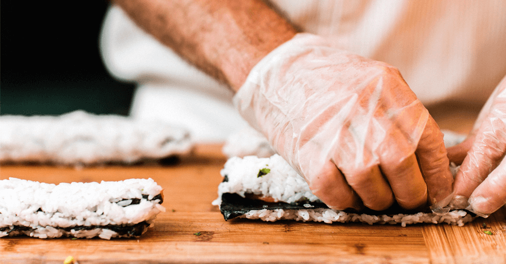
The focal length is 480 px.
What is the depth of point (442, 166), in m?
0.325
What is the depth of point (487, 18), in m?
0.472
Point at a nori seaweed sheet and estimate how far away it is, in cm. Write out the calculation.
Pixel: (250, 204)
Opposite edges: (221, 204), (475, 215)
Size in the image = √((475 - 221)² + (215 - 204)²) = 254 px
Physical size ≈ 18.6 cm
Depth = focal length × physical size / size in the image = 480 × 18.6 / 254 = 35.1 cm
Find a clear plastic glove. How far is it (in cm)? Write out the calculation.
Pixel: (347, 126)
Opposite edges: (256, 66), (448, 195)
Size in the image = √((448 - 256)² + (195 - 66)²) = 231 px
Physical size ≈ 15.5 cm
Depth = focal length × physical size / size in the image = 480 × 15.5 / 231 = 32.2 cm
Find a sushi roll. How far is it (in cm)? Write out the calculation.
Pixel: (297, 198)
Opposite edges: (219, 184), (469, 220)
Size in the image = √((469 - 219)² + (220 - 184)²) = 253 px
Physical size ≈ 18.8 cm
Depth = focal length × physical size / size in the image = 480 × 18.8 / 253 = 35.7 cm
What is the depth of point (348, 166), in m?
0.308
